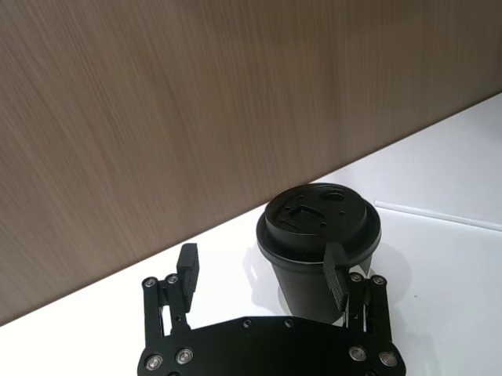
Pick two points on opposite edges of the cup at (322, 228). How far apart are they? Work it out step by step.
Real span ≈ 9.5 cm
Endpoints: (284, 295), (347, 187)
Span in the image = √((347 − 284)² + (295 − 187)²) = 125 px
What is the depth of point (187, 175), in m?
0.38
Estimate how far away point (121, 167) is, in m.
0.34
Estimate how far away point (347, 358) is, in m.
0.10
